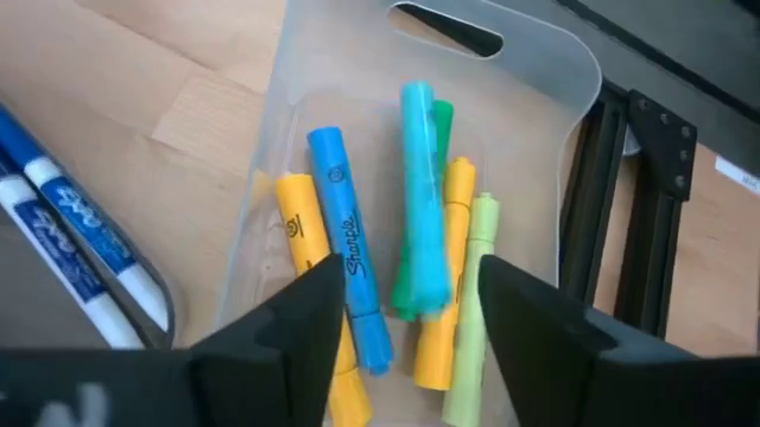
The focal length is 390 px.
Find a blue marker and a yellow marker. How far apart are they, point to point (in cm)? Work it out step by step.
Blue marker: at (336, 190), depth ≈ 18.6 cm
Yellow marker: at (297, 191), depth ≈ 17.9 cm
Difference in the image plane ≈ 1.8 cm
Depth difference = 18.6 − 17.9 = 0.7 cm
Total distance = √(difference in the image plane² + depth difference²) = √(1.8² + 0.7²) = 1.9 cm
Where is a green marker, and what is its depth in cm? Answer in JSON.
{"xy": [463, 395], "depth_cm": 18.6}
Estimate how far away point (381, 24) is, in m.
0.242
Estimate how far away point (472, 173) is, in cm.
21.5
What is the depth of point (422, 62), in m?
0.244
